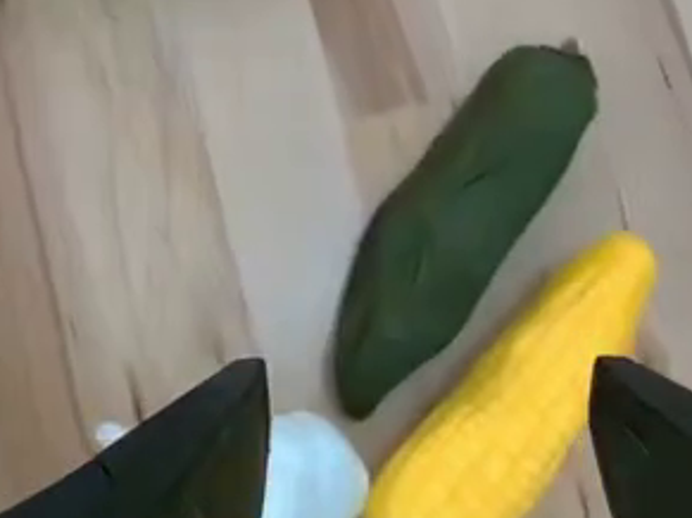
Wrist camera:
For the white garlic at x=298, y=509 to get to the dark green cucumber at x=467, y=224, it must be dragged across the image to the right.
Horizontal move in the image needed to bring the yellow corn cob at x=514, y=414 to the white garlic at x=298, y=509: left.
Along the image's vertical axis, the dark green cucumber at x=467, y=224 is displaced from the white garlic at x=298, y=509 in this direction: up.
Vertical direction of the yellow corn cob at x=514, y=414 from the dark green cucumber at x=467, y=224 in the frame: down
